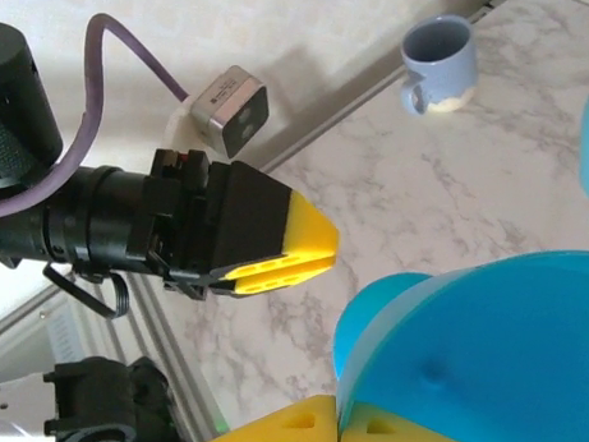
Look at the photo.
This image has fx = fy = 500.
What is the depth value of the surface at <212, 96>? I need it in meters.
0.291 meters
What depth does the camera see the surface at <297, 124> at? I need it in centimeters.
79.9 centimeters
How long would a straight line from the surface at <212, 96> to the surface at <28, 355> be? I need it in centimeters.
57.9 centimeters
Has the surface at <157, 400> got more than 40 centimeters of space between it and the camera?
yes
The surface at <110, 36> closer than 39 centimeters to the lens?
no
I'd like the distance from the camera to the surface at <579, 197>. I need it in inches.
20.5 inches
